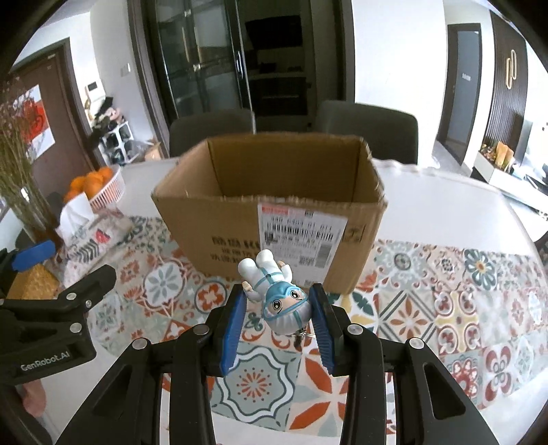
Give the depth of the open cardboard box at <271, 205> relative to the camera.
17.0 cm
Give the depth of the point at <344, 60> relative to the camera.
86.8 cm
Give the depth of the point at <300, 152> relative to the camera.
27.5 cm
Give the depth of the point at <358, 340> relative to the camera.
6.5 cm
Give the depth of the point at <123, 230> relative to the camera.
37.1 cm
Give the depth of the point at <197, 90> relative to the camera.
124.4 cm
